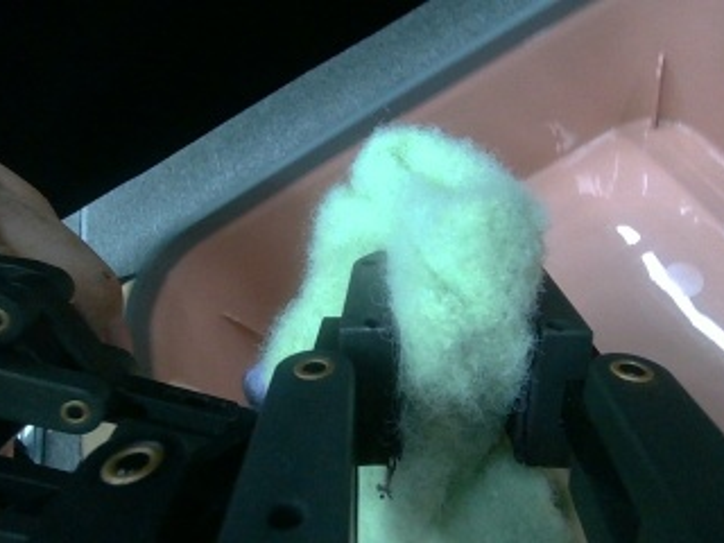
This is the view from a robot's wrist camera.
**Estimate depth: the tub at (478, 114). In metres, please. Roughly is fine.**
0.21

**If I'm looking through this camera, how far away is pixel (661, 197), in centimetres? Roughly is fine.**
22

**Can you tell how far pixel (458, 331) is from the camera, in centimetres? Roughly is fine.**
7

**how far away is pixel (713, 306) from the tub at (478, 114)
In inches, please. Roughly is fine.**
5

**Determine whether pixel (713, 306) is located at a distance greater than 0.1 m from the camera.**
yes

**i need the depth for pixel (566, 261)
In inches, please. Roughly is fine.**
9

